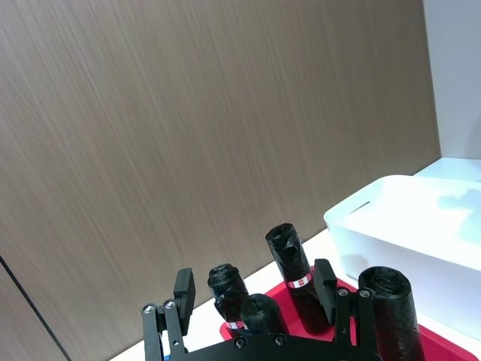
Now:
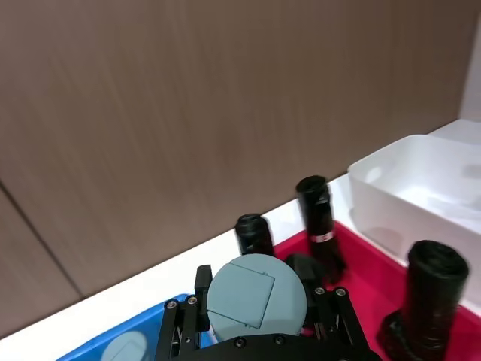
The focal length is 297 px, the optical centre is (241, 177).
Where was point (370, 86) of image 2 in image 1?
[340, 139]
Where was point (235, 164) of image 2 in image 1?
[221, 224]
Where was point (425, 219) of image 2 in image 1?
[394, 252]
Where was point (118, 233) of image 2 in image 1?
[112, 302]
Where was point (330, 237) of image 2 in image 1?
[306, 281]
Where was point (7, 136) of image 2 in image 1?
[12, 219]
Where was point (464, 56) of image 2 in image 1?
[425, 102]
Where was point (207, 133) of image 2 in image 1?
[189, 199]
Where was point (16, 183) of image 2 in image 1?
[17, 261]
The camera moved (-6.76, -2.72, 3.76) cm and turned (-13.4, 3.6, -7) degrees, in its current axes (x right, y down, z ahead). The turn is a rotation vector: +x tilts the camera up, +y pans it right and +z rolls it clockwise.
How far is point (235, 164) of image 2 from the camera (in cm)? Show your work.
In image 1: (221, 224)
Lens distortion: small
Without the rotation = (221, 224) rotated by (13.4, -3.6, 7) degrees = (201, 150)
Shift in x = 201 - 235 = -34 px
Pixels from centre = 201 - 241 = -40 px
Depth = (focal length * move right - pixels from centre * move ahead) / shift = (297 * (-6.76) - (-40) * 3.76) / (-34) = (-2007.72 - (-150.4)) / (-34) = -1857.32 / (-34) = 54.6 cm
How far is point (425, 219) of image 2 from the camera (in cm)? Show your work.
In image 1: (394, 252)
Lens distortion: small
Without the rotation = (394, 252) rotated by (13.4, -3.6, 7) degrees = (361, 196)
Shift in x = 361 - 425 = -64 px
Pixels from centre = 361 - 241 = 120 px
Depth = (focal length * move right - pixels from centre * move ahead) / shift = (297 * (-6.76) - 120 * 3.76) / (-64) = (-2007.72 - 451.2) / (-64) = -2458.92 / (-64) = 38.4 cm
